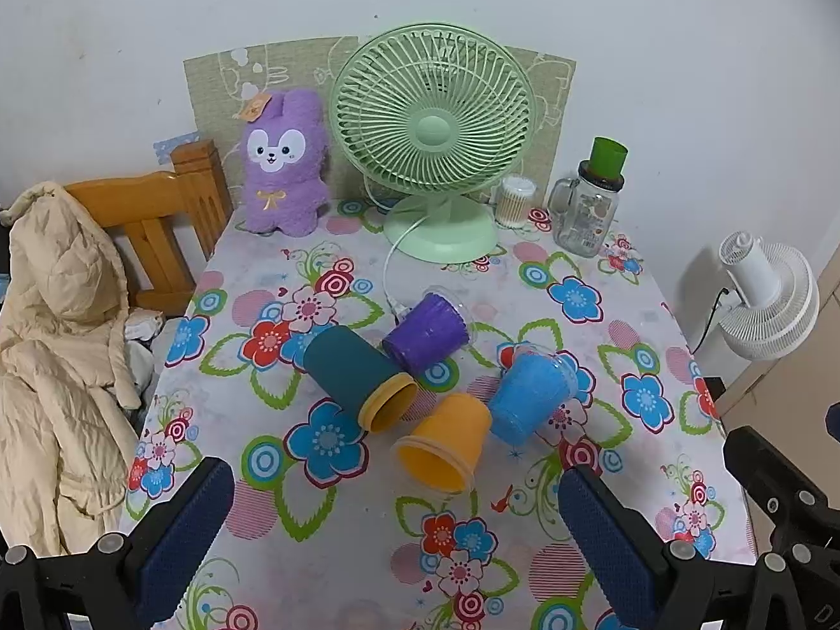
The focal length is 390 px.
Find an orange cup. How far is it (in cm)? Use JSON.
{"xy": [444, 441], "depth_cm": 30.4}
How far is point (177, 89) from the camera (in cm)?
45.5
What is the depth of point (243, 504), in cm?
33.4
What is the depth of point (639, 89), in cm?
44.7
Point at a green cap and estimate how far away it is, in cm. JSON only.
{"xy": [607, 158], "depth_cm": 44.3}
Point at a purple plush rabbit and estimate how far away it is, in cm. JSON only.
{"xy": [283, 168], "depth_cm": 50.2}
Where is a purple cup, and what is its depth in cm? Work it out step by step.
Position in the image: (427, 332)
Edges: (405, 314), (446, 357)
Size in pixels = √((446 - 405)² + (357 - 314)²) = 59 px
Physical size ≈ 6.1 cm
Distance from the camera = focal length · physical size / size in pixels = 390 · 6.1 / 59 = 40.3 cm
